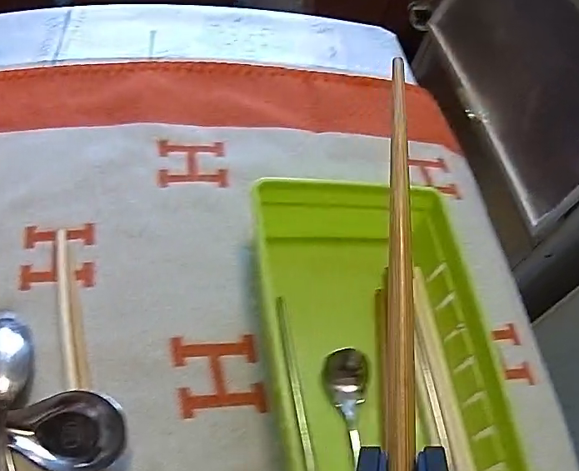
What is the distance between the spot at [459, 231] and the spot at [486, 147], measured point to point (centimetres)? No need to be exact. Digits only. 52
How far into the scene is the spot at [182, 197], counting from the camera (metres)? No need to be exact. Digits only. 0.32
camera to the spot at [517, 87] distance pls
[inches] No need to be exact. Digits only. 30
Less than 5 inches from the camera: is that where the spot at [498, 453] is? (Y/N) N
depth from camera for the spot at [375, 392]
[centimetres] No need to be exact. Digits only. 27
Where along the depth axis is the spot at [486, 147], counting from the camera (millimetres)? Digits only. 814
